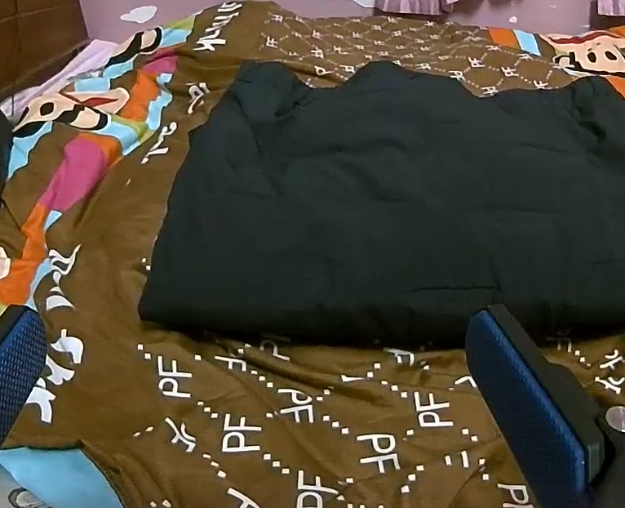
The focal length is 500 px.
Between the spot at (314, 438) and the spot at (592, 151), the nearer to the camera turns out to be the spot at (314, 438).
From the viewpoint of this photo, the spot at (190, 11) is 1.397m away.
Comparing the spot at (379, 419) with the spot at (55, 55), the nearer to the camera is the spot at (379, 419).
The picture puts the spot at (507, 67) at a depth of 0.847m.
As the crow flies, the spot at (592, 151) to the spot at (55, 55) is 1.344m.
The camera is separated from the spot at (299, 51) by 1.052m.
